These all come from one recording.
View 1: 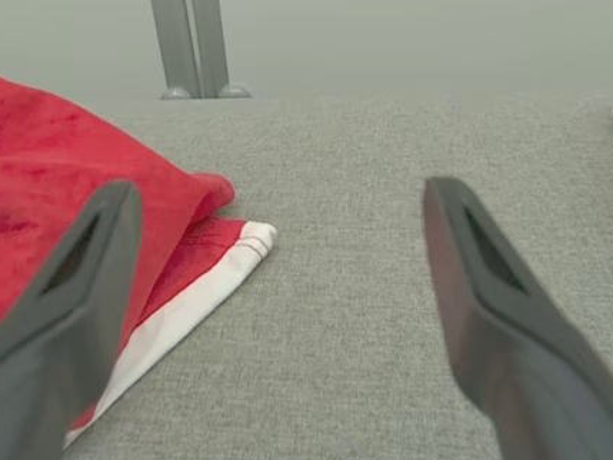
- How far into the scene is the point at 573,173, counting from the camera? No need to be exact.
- 15 inches
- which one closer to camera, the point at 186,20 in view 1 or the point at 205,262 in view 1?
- The point at 205,262 in view 1
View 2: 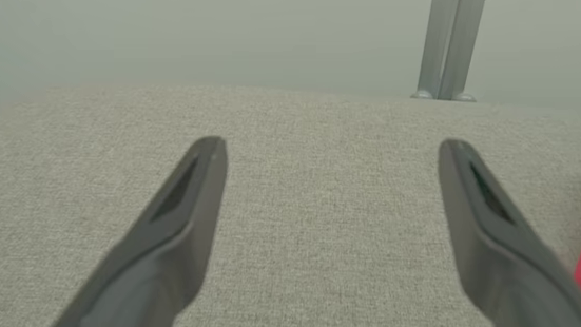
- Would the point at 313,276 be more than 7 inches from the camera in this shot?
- Yes
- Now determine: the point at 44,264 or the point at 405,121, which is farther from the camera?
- The point at 405,121
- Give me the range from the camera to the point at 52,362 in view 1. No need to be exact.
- 3 inches
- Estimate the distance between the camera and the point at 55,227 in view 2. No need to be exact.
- 12 inches
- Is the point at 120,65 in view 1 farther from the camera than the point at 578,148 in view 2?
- Yes
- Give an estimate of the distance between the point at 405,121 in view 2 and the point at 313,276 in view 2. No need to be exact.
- 8 inches
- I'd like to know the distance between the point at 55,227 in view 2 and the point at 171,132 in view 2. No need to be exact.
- 5 inches
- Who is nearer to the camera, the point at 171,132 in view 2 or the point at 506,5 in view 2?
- The point at 171,132 in view 2
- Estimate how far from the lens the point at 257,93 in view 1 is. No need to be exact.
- 32 inches
